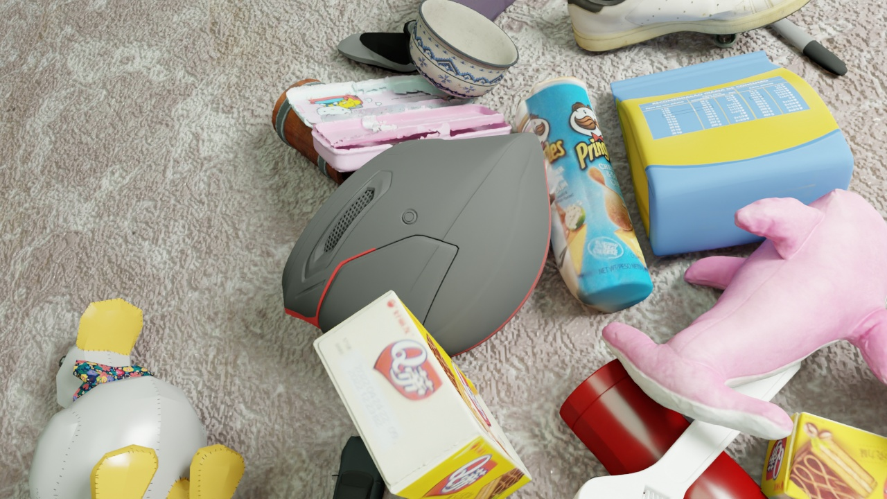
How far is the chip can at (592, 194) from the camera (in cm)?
60.4
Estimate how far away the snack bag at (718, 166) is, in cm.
58.8
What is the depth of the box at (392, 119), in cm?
66.2
